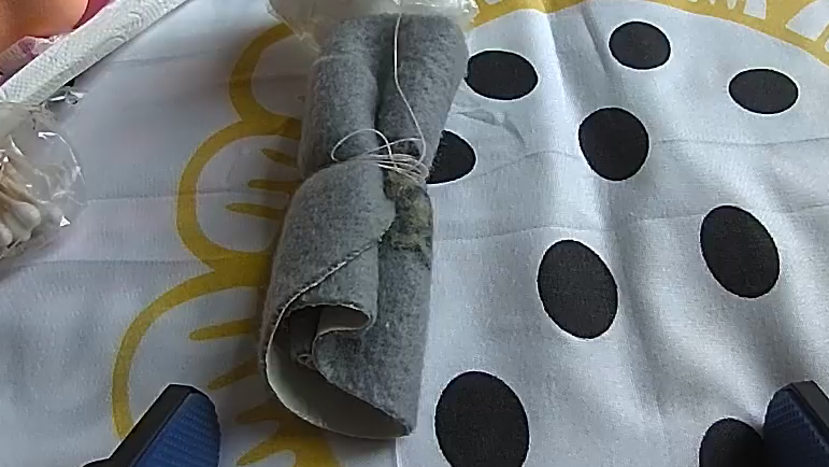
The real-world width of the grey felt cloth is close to 2.6 centimetres.
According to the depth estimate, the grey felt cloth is 10.2 centimetres from the camera.
